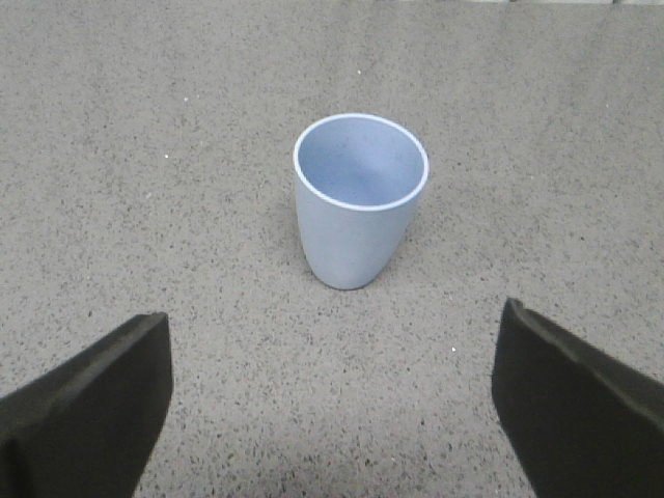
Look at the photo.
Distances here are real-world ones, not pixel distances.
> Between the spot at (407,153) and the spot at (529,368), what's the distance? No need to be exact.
0.23 m
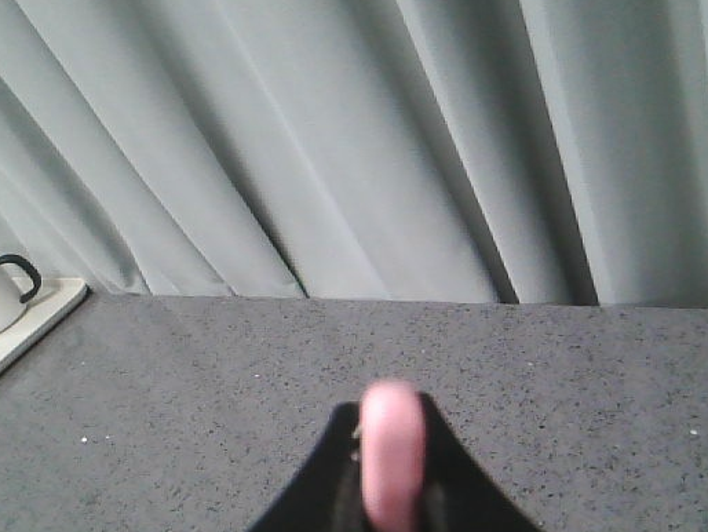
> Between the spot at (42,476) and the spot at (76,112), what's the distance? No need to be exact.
0.31 m
